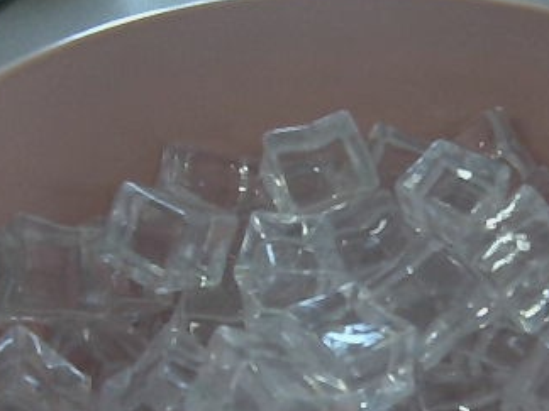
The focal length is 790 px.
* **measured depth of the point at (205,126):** 24.8 centimeters
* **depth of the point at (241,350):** 18.4 centimeters
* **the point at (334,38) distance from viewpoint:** 24.9 centimeters
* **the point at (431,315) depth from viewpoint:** 20.3 centimeters
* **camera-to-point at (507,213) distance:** 22.1 centimeters
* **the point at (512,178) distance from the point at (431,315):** 5.7 centimeters
